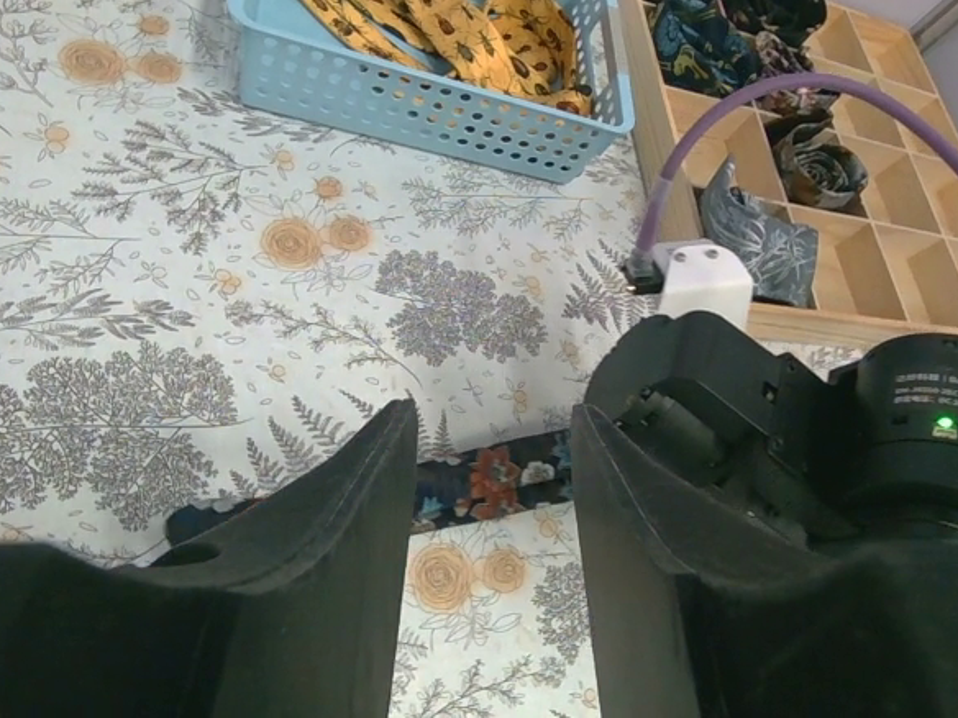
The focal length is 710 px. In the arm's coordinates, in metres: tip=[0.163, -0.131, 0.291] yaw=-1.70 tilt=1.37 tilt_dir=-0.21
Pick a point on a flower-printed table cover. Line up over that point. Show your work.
Flower-printed table cover: at (143, 276)
Spot straight below the gripper: (304, 590)
Gap right in the image ≈ -0.120 m
Gap up in the image ≈ 0.173 m
Image right, in the arm's axes = (cos(yaw), sin(yaw)) = (cos(-1.70), sin(-1.70)) = (-0.129, -0.992)
Image up, in the arm's axes = (-sin(yaw), cos(yaw)) = (0.992, -0.129)
Move = gap right · image right + gap up · image up = -0.120 · (-0.129, -0.992) + 0.173 · (0.992, -0.129) = (0.187, 0.097) m
New position = tip + move = (0.163, -0.131) + (0.187, 0.097) = (0.350, -0.034) m
Distance to move = √(0.187² + 0.097²) = 0.211 m
Lined up before moving (within 0.02 m)? 0.211 ≥ 0.02, so no
